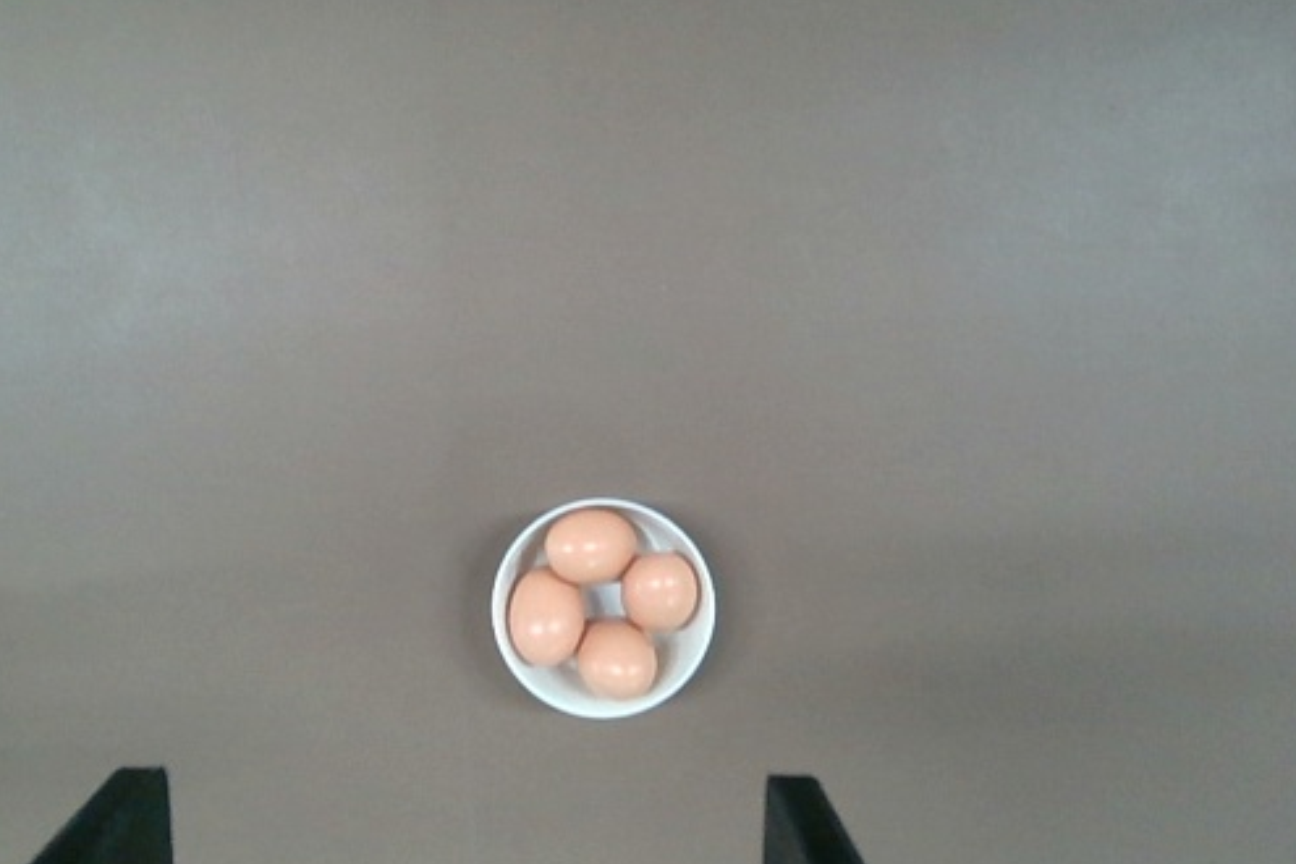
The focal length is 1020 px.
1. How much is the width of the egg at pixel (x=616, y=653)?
0.042 metres
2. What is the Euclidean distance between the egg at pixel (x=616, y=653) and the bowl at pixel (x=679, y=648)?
0.044 metres
